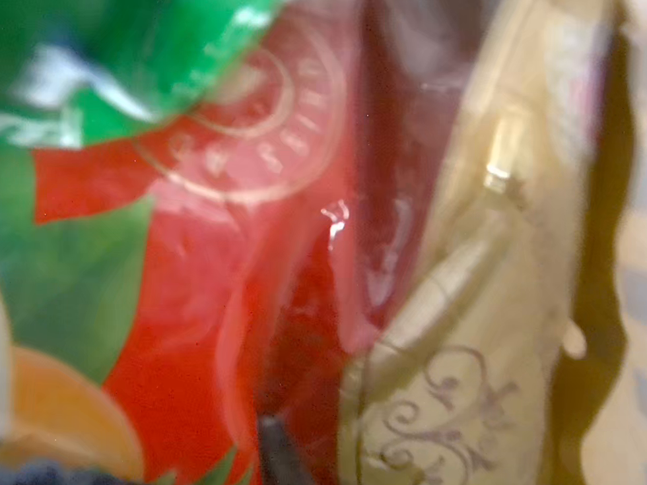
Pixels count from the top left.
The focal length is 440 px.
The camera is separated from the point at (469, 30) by 8.6 cm.
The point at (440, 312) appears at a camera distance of 9.7 cm.
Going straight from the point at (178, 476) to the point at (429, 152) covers 6.9 cm.
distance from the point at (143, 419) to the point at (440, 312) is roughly 5.9 cm
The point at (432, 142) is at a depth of 8.7 cm.
